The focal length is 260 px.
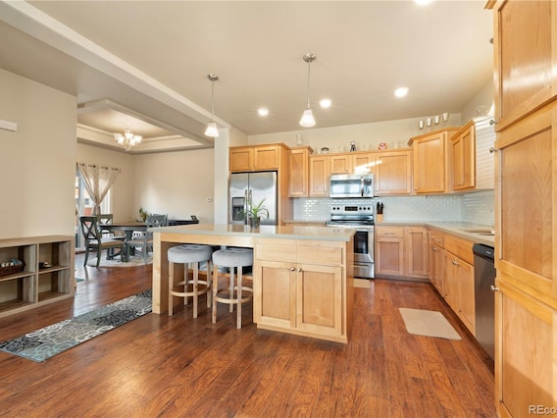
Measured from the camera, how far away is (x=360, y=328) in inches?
97.5

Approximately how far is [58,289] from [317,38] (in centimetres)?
426

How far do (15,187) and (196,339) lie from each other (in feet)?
9.48

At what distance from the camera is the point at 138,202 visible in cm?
752

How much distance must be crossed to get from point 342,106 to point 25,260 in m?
4.68

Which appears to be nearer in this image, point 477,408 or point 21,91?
point 477,408

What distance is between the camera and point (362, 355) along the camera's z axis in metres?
2.00

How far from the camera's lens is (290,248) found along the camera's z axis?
89.3 inches

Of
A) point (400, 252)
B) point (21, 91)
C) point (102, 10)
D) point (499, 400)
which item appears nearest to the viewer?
point (499, 400)

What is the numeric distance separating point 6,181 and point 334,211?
462cm

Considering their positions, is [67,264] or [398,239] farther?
[398,239]

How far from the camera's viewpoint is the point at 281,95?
12.1 feet

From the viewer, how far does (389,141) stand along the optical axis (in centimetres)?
474

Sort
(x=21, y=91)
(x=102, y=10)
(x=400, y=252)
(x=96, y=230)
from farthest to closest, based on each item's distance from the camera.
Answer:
(x=96, y=230) > (x=400, y=252) > (x=21, y=91) > (x=102, y=10)

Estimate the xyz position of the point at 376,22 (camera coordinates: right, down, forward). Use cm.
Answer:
(84, -160, 223)

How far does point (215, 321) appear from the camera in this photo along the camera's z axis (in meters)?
2.60

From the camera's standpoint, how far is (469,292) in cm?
225

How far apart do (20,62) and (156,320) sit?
10.1 ft

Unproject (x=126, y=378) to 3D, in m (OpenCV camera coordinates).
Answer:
(-1.00, 1.12, 1.72)

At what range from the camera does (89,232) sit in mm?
4908

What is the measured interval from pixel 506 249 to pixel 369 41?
7.08ft

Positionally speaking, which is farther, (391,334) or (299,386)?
(391,334)

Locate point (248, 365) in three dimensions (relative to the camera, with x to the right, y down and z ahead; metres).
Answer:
(-0.21, 1.13, 1.87)
